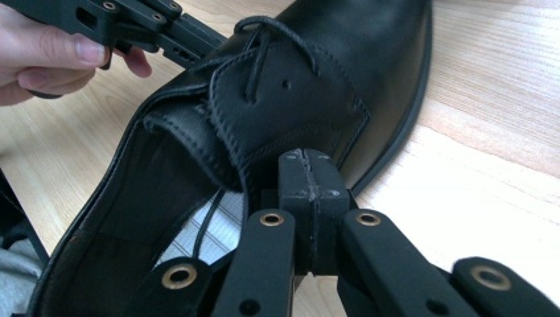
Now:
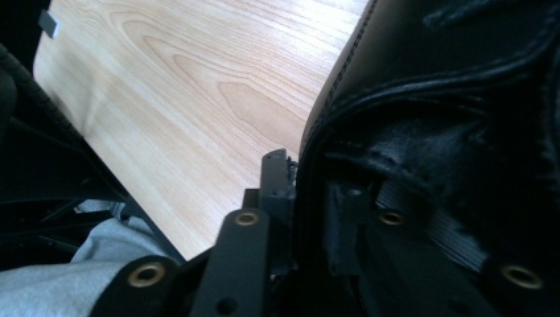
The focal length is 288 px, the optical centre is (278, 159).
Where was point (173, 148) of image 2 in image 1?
[83, 170]
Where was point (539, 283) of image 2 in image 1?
on the gripper
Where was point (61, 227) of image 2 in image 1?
out of view
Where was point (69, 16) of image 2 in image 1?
hidden
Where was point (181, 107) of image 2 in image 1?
[101, 137]
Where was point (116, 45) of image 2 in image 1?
hidden
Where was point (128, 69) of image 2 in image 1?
[64, 101]
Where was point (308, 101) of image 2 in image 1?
hidden
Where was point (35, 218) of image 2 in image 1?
out of view
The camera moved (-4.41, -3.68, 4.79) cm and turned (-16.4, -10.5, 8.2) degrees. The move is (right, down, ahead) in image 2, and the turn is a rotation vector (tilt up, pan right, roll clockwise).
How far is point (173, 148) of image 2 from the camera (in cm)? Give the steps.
Match in image 1: (83, 170)
Lens distortion: small
Corrected for the turn = (83, 170) rotated by (16.4, 10.5, -8.2) degrees = (147, 112)
Parallax in y = 112 - 148 = -36 px
Pixels from centre = 112 - 159 = -47 px
Depth = (focal length * move down - pixels from centre * move ahead) / parallax = (288 * (-3.68) - (-47) * 4.79) / (-36) = (-1059.84 - (-225.13)) / (-36) = -834.71 / (-36) = 23.2 cm
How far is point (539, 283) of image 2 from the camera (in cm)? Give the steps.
Match in image 1: it moves with the camera, so can't triangulate
Depth by eye ≈ 5.5 cm
